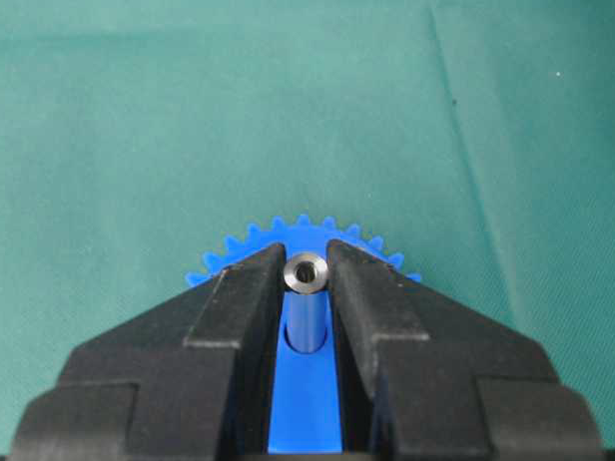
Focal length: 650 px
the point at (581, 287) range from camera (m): 0.24
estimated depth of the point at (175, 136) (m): 0.27
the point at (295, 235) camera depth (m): 0.22
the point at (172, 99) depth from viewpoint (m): 0.28
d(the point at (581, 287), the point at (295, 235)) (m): 0.11
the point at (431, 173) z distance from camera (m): 0.26
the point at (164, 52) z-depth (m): 0.29
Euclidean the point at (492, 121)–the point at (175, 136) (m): 0.13
